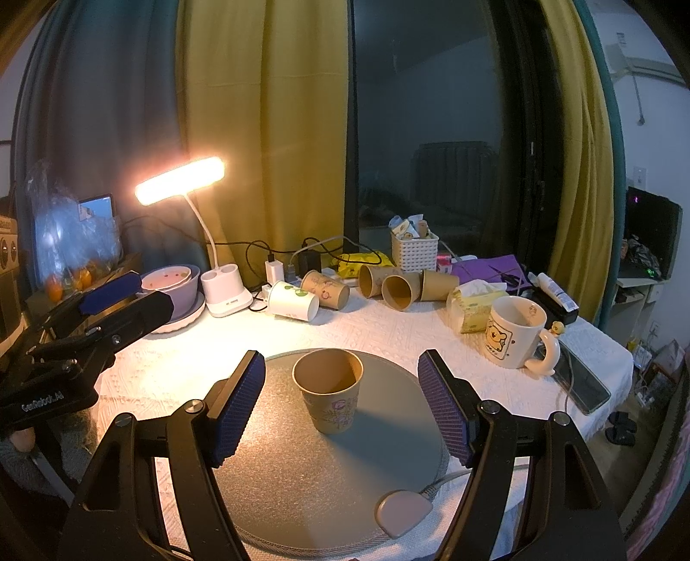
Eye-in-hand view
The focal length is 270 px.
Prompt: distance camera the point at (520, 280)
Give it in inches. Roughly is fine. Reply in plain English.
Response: The depth is 21 in.

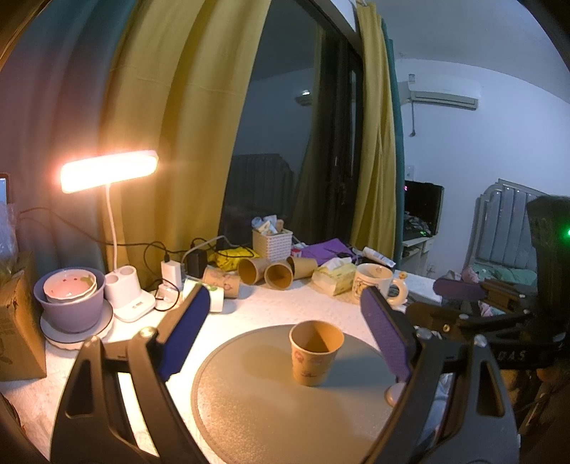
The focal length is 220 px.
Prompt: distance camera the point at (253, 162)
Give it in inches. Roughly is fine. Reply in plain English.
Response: The depth is 35 in.

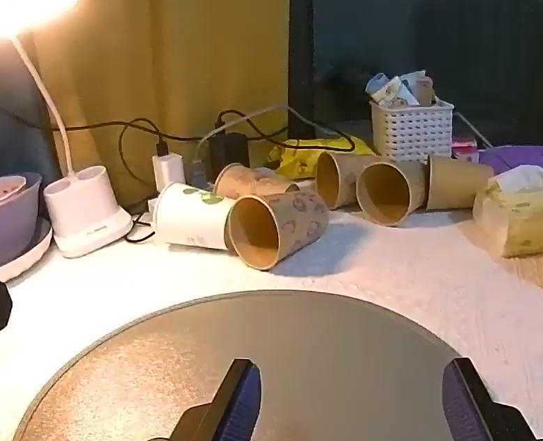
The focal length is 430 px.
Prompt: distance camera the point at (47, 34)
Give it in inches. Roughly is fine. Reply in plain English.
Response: The depth is 17 in.

